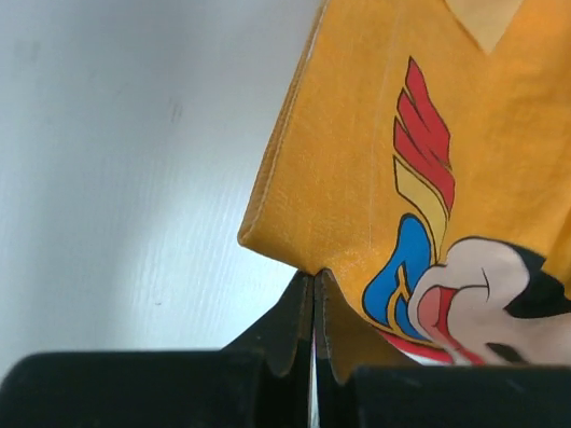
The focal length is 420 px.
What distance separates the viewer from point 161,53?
0.936 feet

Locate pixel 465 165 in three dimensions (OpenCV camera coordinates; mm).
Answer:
(142, -38, 323)

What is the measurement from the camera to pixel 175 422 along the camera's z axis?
0.031 metres

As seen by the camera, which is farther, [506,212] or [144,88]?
[506,212]

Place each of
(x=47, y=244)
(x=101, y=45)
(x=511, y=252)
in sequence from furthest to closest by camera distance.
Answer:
(x=511, y=252), (x=47, y=244), (x=101, y=45)

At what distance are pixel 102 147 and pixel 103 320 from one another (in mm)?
129

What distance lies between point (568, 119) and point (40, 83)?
39.2cm

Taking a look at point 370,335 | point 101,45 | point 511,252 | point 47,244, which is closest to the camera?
point 370,335

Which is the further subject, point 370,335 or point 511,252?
point 511,252

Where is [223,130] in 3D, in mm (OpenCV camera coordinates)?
(-45, -60, 310)

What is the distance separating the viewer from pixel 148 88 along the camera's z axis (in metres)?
0.288

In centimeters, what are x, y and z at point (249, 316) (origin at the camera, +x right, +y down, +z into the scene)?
(-3.0, 8.6, 35.6)

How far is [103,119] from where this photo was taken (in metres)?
0.285

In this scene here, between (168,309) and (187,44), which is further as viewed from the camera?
(168,309)

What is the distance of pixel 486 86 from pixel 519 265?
14.8cm

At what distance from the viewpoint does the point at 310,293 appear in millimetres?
115

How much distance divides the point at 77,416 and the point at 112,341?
0.326 meters

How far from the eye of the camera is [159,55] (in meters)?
0.285

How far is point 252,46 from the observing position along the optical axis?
0.988 feet

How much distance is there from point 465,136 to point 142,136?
241 mm

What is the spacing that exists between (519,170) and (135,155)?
297 mm

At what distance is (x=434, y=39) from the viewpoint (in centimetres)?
30.5

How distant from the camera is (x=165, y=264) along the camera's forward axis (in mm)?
323
